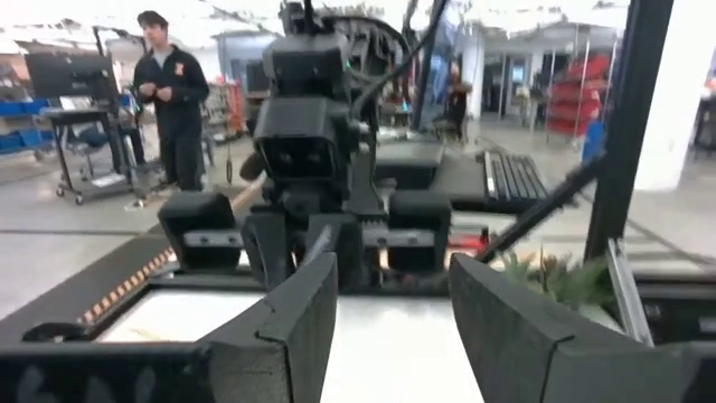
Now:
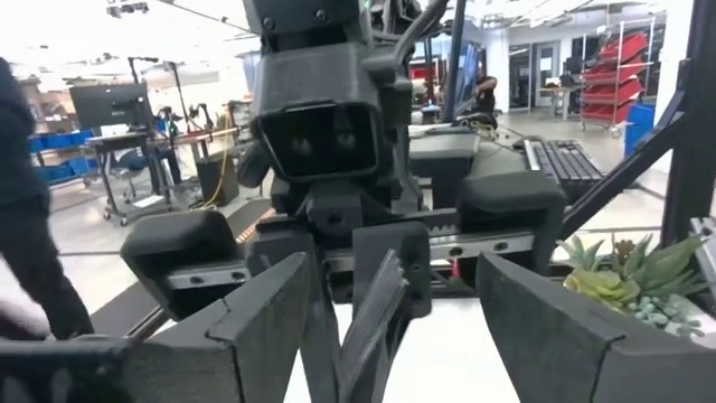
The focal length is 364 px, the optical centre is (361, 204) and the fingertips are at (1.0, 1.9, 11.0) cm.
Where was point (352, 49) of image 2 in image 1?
[324, 102]
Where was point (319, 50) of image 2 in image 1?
[303, 100]
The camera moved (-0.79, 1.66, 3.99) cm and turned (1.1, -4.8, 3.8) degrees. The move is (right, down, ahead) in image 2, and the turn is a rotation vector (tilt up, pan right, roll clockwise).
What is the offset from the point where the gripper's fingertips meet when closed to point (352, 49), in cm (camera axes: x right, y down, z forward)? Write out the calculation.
Same point in image 1: (324, 102)
Lens distortion: small
With the camera's turn undone = (324, 102) rotated by (-1.1, 4.8, -3.8) degrees = (348, 112)
Disparity in y = 112 - 49 = 63 px
Pixels from centre = 112 - 204 = -92 px
Depth = (focal length * move down - pixels from centre * move ahead) / disparity = (364 * 1.66 - (-92) * 3.99) / 63 = (604.24 - (-367.08)) / 63 = 971.32 / 63 = 15.4 cm
Right of the camera = (x - centre x) * depth / focal length = (352 - 361) * 15.4 / 364 = -0.4 cm
Down from the camera = (y - centre y) * depth / focal length = (49 - 204) * 15.4 / 364 = -6.6 cm
From the fingertips = (right, down, depth) - fingertips = (-0.4, -6.6, 15.4) - (1.0, 1.9, 11.0) = (-1.4, -8.5, 4.4) cm
Would the fingertips close on that exact spot? no
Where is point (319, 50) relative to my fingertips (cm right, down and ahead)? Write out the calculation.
Same point in image 1: (303, 100)
Lens distortion: small
With the camera's turn undone = (303, 100) rotated by (-1.1, 4.8, -3.8) degrees = (328, 112)
Disparity in y = 112 - 50 = 62 px
Pixels from centre = 112 - 204 = -92 px
Depth = (focal length * move down - pixels from centre * move ahead) / disparity = (364 * 1.66 - (-92) * 3.99) / 62 = (604.24 - (-367.08)) / 62 = 971.32 / 62 = 15.7 cm
Right of the camera = (x - centre x) * depth / focal length = (319 - 361) * 15.7 / 364 = -1.8 cm
Down from the camera = (y - centre y) * depth / focal length = (50 - 204) * 15.7 / 364 = -6.6 cm
From the fingertips = (right, down, depth) - fingertips = (-1.8, -6.6, 15.7) - (1.0, 1.9, 11.0) = (-2.8, -8.5, 4.7) cm
Would the fingertips close on that exact spot? no
